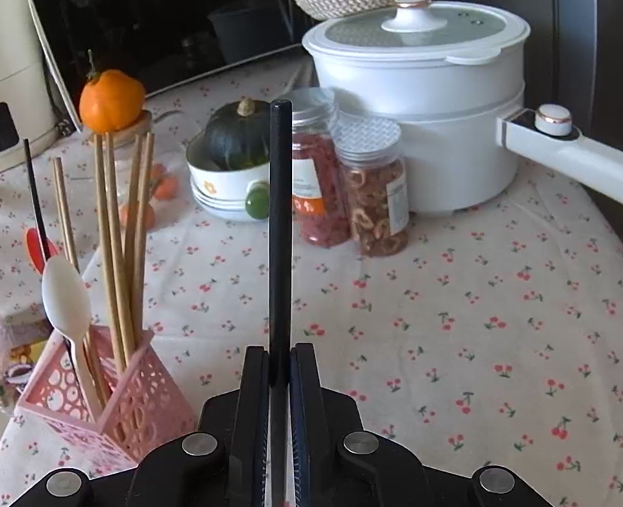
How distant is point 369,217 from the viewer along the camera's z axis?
0.387 metres

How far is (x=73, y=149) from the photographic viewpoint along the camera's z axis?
58.4 centimetres

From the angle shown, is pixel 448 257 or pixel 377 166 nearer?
pixel 377 166

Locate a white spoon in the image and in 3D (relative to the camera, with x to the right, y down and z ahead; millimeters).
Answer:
[66, 300], at (-149, 30, 236)

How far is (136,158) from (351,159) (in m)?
0.186

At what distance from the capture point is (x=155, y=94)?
56.6 centimetres

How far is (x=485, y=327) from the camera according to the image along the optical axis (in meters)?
0.331

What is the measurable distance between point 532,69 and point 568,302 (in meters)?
0.395

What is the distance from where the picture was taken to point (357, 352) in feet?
1.110

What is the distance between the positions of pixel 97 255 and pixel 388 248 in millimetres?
345

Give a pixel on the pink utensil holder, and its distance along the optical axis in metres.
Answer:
[137,409], 0.241 metres

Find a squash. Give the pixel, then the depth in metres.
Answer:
[237, 162], 0.457 metres

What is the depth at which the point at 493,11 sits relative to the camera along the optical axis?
40.0cm

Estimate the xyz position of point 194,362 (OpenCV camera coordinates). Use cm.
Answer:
(-9.9, 9.3, 35.4)

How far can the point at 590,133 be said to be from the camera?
0.509m

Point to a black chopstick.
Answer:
(279, 209)

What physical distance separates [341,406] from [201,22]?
1.947 feet

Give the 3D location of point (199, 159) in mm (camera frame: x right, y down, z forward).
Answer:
(-126, -106, 473)

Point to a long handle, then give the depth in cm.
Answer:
(613, 173), 28.9 cm

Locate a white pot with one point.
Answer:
(425, 79)

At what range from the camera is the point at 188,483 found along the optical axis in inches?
2.63

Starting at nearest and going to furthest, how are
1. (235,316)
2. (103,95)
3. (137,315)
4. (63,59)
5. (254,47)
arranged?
1. (137,315)
2. (235,316)
3. (103,95)
4. (63,59)
5. (254,47)

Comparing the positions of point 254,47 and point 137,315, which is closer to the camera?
point 137,315
